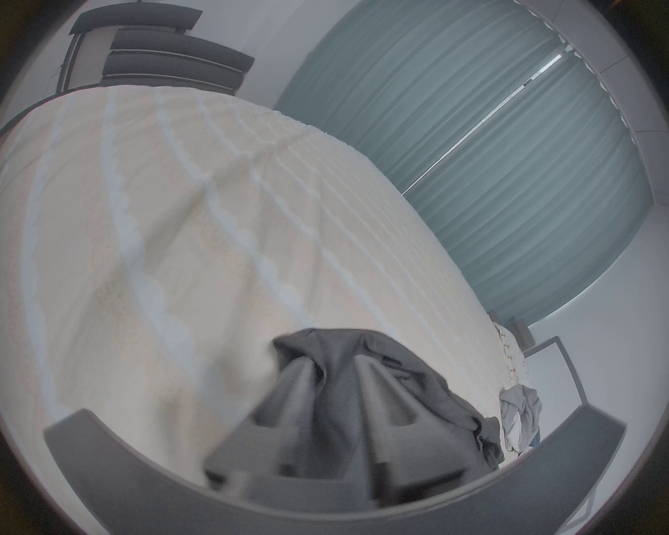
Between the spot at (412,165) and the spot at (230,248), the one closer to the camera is the spot at (230,248).
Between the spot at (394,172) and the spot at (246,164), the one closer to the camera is the spot at (246,164).
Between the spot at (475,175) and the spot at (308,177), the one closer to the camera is the spot at (308,177).
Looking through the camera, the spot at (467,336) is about 399 mm away.
